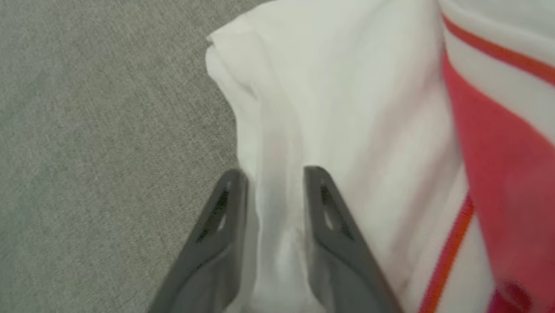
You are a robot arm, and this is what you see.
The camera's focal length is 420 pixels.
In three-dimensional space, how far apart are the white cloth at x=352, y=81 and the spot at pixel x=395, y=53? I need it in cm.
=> roughly 1.5 cm
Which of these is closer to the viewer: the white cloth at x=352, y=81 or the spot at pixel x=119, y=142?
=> The closer one is the white cloth at x=352, y=81.
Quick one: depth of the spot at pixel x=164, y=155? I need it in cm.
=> That's 16.3 cm.
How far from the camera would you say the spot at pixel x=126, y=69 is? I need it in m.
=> About 0.186 m.
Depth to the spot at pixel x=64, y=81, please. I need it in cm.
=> Estimated at 19.9 cm.
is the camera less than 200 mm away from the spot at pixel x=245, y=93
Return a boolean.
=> True
